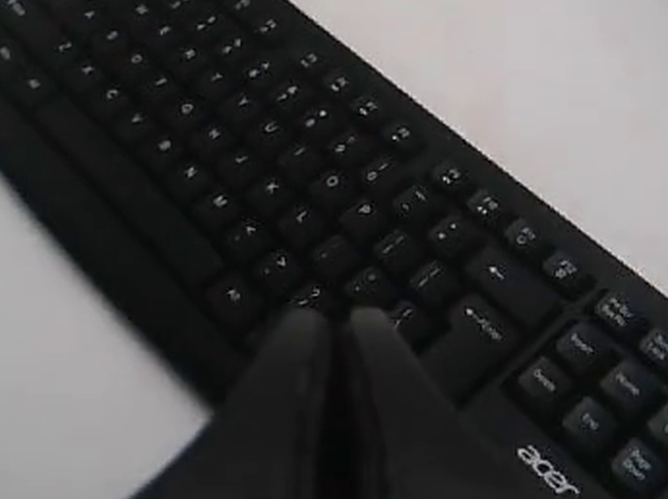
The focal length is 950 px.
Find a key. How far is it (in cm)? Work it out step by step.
Pixel: (481, 337)
Edges: (449, 330), (490, 371)
Apparent size = √((490 − 449)² + (371 − 330)²) = 58 px
True size ≈ 1.9 cm
Depth = focal length × true size ÷ apparent size = 950 × 1.9 ÷ 58 = 31.1 cm
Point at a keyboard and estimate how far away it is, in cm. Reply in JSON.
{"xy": [213, 153], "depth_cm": 38.5}
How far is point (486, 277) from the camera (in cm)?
34.4
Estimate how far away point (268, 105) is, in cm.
40.0
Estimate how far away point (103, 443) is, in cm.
33.4
